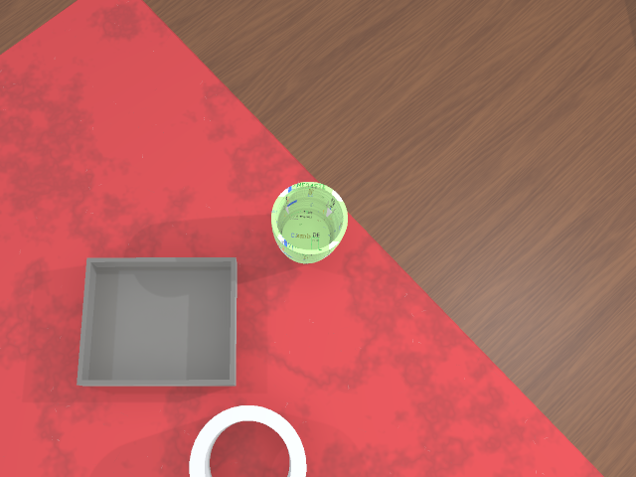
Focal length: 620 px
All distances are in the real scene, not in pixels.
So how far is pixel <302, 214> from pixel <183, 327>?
about 168 mm
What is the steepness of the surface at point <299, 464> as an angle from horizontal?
about 0°
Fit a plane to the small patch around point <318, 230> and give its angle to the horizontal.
about 0°
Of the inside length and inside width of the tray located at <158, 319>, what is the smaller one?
about 114 mm
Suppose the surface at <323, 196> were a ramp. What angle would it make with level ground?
about 87°
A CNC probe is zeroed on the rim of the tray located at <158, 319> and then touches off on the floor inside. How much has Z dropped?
about 22 mm
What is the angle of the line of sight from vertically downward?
about 17°
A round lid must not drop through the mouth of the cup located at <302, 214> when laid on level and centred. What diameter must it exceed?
about 63 mm
